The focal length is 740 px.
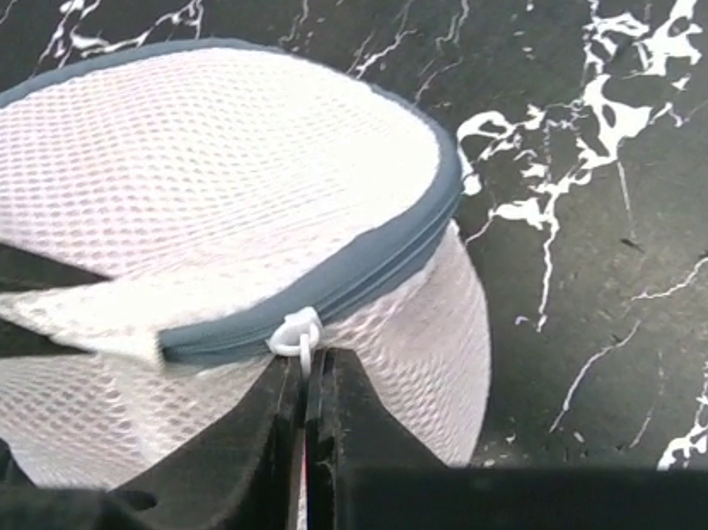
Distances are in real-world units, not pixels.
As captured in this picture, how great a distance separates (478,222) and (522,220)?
1.8 cm

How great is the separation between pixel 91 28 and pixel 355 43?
13.5 centimetres

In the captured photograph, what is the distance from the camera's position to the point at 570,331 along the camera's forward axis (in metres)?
0.29

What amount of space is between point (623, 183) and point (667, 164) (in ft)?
0.06

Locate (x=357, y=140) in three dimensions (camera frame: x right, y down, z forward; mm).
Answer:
(1, -32, 193)

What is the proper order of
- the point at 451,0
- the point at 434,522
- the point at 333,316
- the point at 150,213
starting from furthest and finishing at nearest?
the point at 451,0
the point at 150,213
the point at 333,316
the point at 434,522

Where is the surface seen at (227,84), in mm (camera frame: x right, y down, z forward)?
(-34, -49, 201)

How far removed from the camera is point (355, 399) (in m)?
0.11

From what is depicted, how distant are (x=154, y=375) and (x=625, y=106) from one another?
216mm

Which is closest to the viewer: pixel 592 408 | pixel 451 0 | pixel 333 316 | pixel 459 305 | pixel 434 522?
pixel 434 522

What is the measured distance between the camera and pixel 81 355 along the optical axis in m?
0.14

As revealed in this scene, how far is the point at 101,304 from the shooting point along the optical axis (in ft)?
0.44

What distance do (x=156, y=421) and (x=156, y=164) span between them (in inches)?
2.39

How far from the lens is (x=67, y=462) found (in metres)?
0.17

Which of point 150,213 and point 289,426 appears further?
point 150,213

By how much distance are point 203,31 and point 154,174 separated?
189 millimetres

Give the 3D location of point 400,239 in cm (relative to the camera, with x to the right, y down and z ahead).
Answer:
(1.0, -0.5, 15.6)

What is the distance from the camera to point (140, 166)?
177mm

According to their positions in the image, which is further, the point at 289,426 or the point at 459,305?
the point at 459,305

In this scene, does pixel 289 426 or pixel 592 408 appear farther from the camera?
pixel 592 408

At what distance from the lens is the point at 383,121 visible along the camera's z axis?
7.93 inches

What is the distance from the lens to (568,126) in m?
0.29

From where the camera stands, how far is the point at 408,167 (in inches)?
7.17
